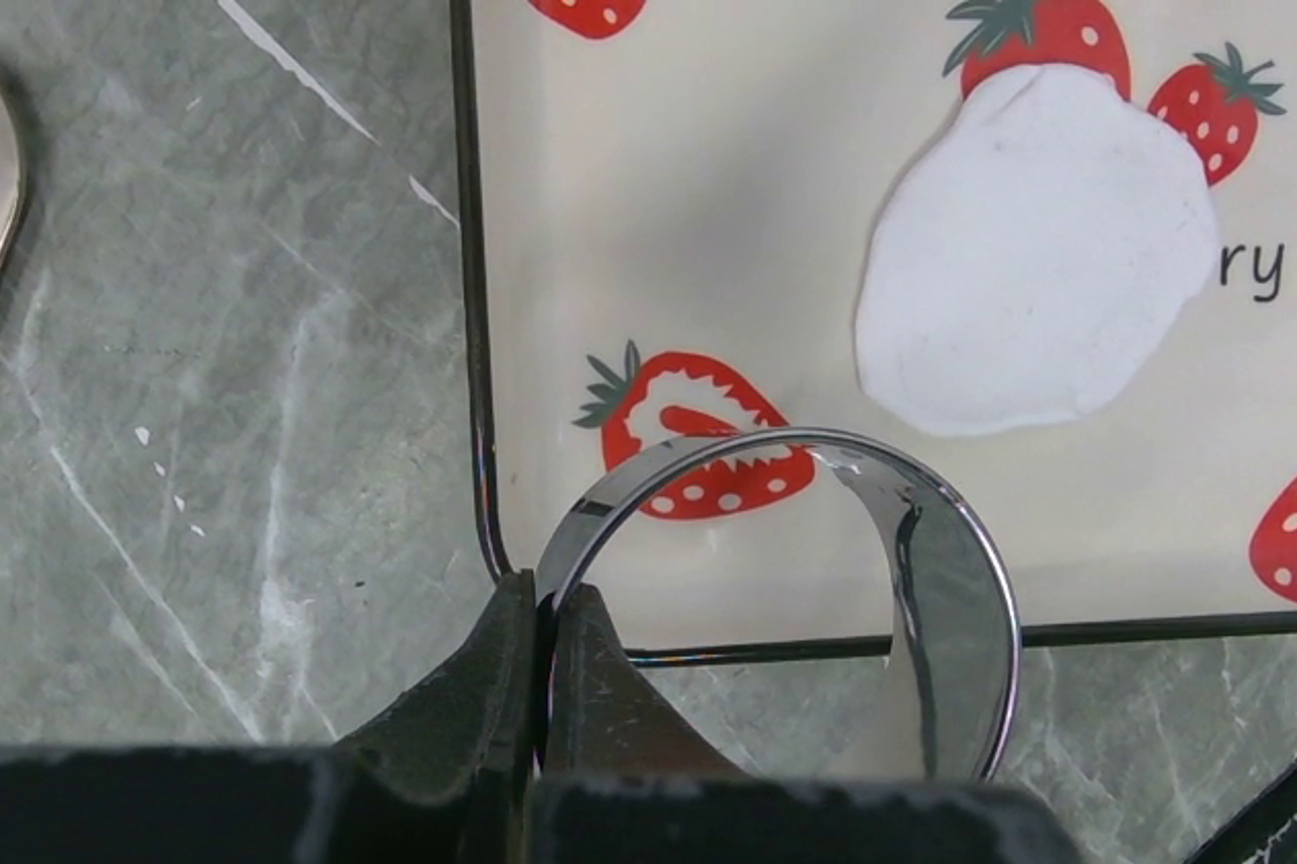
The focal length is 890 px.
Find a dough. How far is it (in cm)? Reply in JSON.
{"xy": [1043, 241], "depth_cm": 24.2}
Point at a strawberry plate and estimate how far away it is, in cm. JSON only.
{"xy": [698, 134], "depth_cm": 23.5}
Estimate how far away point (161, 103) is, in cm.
22.8
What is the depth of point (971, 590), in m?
0.158
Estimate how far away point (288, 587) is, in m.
0.250
